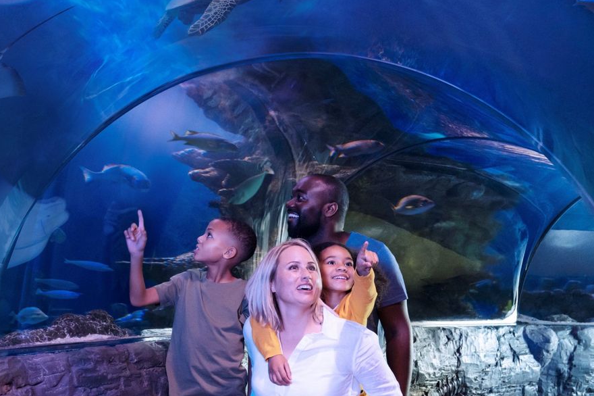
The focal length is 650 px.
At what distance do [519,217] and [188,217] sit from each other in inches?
112

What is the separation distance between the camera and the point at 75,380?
406 centimetres

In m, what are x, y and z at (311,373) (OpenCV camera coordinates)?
(0.07, 0.81, 2.98)

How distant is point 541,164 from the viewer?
500 cm

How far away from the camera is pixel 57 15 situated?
4.13 metres

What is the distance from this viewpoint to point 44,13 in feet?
13.5

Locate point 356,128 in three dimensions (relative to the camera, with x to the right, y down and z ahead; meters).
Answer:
(0.40, -0.47, 4.41)

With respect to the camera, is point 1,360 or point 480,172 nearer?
point 1,360

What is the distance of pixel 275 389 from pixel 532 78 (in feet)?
7.88

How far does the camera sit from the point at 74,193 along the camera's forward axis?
4.42 metres

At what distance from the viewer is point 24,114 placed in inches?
167

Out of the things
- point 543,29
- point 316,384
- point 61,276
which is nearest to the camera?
point 316,384

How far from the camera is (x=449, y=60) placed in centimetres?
400

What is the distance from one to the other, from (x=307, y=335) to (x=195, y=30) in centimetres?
204

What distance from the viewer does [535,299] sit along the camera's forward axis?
577 centimetres

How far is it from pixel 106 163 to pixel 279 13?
1492 millimetres

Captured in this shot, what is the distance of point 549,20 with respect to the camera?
146 inches

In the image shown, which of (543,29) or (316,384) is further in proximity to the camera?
(543,29)

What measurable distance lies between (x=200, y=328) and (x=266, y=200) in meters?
1.00

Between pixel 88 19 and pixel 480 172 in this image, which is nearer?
pixel 88 19

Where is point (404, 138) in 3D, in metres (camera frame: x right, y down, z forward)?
(0.77, -0.42, 4.61)

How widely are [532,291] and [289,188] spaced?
278cm

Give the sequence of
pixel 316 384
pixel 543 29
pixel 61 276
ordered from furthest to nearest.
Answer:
pixel 61 276 → pixel 543 29 → pixel 316 384
